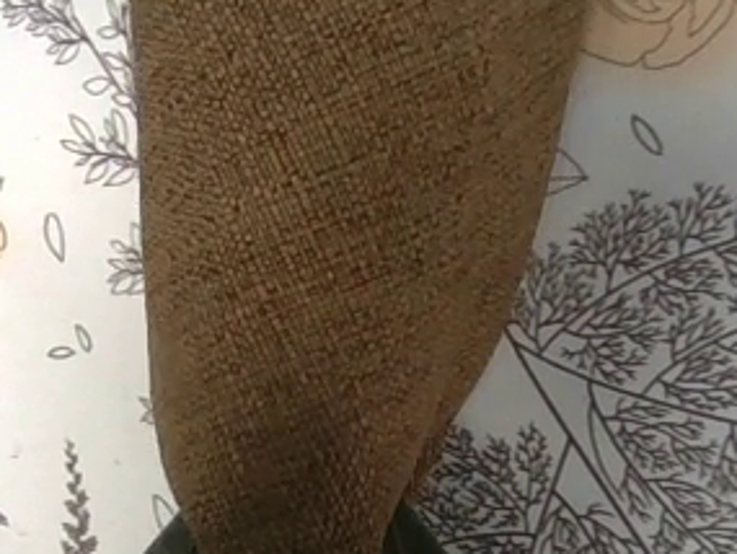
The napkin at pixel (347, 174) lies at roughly 0.110 metres from the camera.
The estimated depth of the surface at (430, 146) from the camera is 0.114 metres.
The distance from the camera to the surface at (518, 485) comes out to 0.146 metres.
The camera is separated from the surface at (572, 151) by 0.143 metres.
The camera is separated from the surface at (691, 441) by 0.138 metres.
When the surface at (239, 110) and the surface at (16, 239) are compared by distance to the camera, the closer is the surface at (239, 110).
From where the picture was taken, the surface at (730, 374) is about 0.136 metres away.
